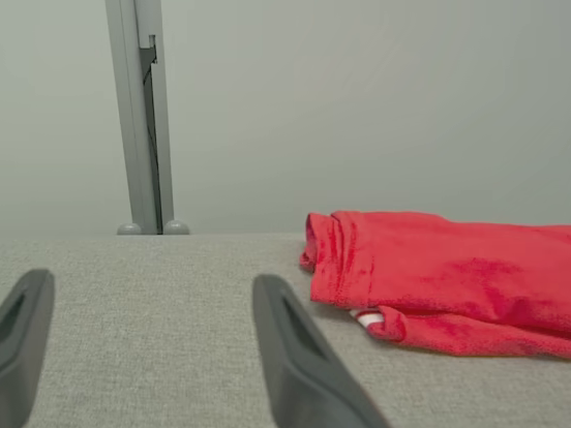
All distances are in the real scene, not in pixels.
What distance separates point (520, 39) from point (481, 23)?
50mm

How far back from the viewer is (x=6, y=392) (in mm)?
69

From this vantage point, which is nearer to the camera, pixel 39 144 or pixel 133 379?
pixel 133 379

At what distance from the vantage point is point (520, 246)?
359 millimetres

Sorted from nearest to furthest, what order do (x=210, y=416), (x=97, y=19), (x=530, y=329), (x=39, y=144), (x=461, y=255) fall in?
(x=210, y=416) → (x=530, y=329) → (x=461, y=255) → (x=97, y=19) → (x=39, y=144)

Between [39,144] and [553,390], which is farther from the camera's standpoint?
[39,144]

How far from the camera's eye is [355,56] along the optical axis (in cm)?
66.5

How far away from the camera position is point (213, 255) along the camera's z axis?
1.329 feet

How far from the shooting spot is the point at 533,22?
66.6 cm

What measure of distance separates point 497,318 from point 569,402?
0.183ft

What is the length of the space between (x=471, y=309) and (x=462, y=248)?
0.051 m

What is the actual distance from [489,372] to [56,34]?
0.596 metres

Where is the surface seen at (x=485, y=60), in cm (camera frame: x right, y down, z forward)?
(22.6, -17.8, 68.0)

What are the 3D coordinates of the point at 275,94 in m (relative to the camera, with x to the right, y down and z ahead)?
(-0.016, -0.151, 0.674)

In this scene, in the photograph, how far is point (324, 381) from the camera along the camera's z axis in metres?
0.080

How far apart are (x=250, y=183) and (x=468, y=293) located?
0.437 metres

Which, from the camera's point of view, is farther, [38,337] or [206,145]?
[206,145]

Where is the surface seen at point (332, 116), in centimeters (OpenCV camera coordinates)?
(5.4, -12.3, 69.2)

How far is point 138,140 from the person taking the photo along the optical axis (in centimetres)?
68.4

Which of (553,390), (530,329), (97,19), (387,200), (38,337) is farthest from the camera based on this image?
(387,200)

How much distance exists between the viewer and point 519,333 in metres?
0.312

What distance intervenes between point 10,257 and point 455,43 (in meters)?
0.555

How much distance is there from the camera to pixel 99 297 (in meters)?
0.328
